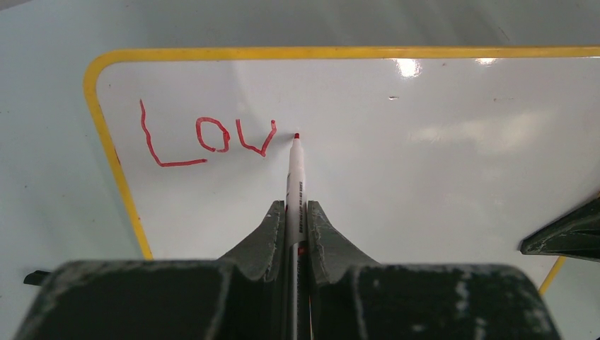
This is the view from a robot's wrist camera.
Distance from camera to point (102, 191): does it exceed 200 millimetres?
Yes

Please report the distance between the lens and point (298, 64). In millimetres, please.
About 168 millimetres

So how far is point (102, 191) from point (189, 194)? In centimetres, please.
About 21.5 centimetres

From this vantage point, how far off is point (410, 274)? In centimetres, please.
About 3.4 centimetres

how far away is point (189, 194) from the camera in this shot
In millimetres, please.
About 205 millimetres

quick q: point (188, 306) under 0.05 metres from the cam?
Yes

